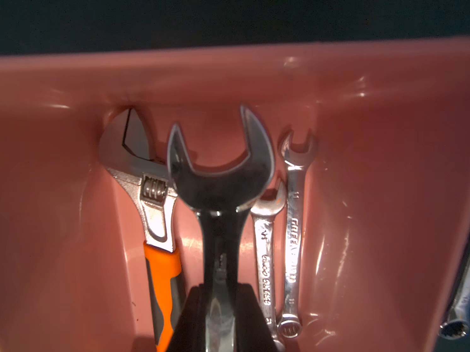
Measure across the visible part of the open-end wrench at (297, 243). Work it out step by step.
Physical size ≈ 13.2 cm
Endpoints: (296, 336), (298, 152)
Size in pixels = √((298 - 296)² + (336 - 152)²) = 184 px
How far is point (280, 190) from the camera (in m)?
0.140
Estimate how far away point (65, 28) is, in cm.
12.3
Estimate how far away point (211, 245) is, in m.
0.079
